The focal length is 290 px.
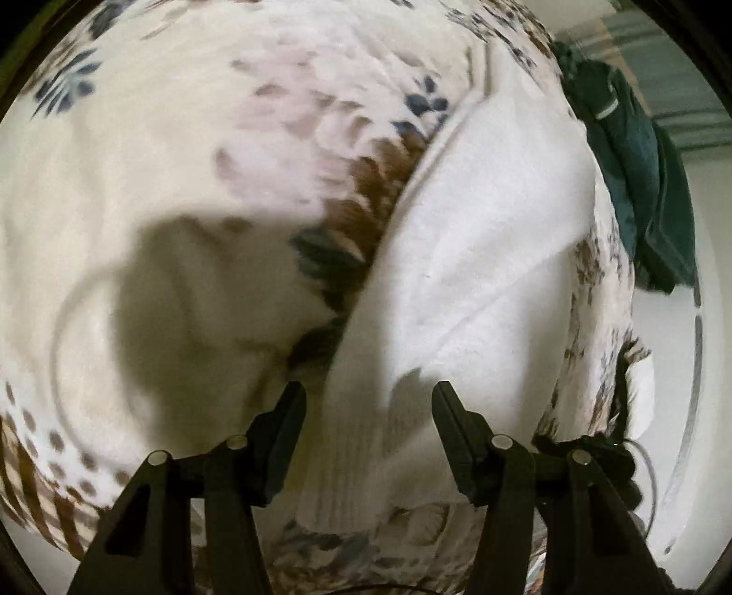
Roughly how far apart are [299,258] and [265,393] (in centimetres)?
6.7

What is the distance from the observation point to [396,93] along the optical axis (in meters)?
0.18

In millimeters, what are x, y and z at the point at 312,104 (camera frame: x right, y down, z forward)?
(-33, -118, 142)

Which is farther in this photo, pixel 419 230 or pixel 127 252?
pixel 419 230

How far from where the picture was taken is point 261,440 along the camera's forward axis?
0.08 m

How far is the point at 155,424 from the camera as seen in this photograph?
9.2cm

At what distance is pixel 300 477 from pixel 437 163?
19.8 cm

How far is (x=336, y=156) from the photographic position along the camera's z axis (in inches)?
5.90

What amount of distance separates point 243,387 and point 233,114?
142 millimetres

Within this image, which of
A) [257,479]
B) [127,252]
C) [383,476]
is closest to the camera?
[257,479]

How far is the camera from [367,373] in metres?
0.13

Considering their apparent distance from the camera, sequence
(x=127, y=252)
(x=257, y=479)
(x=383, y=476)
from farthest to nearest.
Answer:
(x=383, y=476), (x=127, y=252), (x=257, y=479)

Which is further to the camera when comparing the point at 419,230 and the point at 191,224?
the point at 419,230

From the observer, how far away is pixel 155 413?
93 millimetres

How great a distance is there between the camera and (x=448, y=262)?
0.16 meters

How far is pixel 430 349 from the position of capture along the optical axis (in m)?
0.16

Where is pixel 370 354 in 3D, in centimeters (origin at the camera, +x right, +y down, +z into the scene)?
(0.2, 2.7, 13.5)

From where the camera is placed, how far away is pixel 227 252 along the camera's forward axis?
4.65 inches

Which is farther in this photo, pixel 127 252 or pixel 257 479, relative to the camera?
pixel 127 252

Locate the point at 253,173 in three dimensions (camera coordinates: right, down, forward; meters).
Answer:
(-0.056, -0.063, 0.125)

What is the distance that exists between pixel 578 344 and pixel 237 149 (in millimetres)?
474

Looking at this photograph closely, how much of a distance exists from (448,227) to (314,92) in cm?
12.0

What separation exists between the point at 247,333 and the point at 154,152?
0.10 metres
